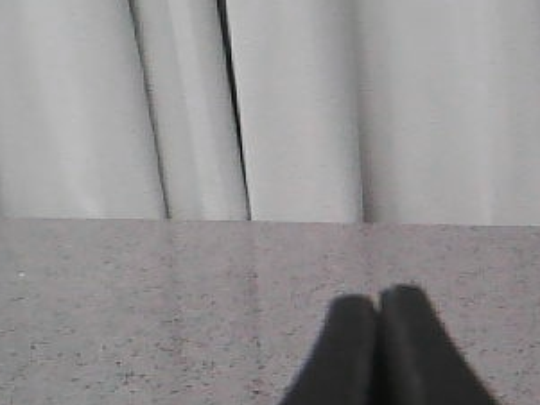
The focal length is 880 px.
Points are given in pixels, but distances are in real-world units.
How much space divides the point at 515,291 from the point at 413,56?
214 mm

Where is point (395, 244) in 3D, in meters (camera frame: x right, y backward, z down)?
(0.092, -0.643, 0.031)

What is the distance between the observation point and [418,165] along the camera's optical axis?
0.69 meters

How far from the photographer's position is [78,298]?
61.5 cm

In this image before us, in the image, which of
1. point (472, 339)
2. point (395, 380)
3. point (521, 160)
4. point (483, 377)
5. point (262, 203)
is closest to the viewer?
point (395, 380)

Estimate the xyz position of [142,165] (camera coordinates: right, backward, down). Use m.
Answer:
(-0.106, -0.756, -0.032)

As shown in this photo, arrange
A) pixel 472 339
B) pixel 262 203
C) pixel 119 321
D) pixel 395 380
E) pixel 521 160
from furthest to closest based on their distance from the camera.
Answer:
1. pixel 262 203
2. pixel 521 160
3. pixel 119 321
4. pixel 472 339
5. pixel 395 380

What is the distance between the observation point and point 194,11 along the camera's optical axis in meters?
0.69

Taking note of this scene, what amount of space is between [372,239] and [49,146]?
12.14 inches

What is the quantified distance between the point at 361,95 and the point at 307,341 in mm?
250

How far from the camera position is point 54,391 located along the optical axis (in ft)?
1.62

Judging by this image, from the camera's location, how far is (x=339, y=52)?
26.65 inches

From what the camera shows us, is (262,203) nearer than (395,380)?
No

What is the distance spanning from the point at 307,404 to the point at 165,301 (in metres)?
0.51

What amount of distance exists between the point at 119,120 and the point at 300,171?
160mm

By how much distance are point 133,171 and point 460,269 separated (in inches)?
11.97

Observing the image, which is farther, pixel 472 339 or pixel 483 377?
pixel 472 339

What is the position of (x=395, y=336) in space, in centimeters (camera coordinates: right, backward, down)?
(1.4, -9.9, 1.5)

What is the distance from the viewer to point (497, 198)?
0.66m

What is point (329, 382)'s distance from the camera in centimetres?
9.1

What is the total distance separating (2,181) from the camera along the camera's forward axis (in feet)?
2.73

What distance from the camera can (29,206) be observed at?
2.681 ft
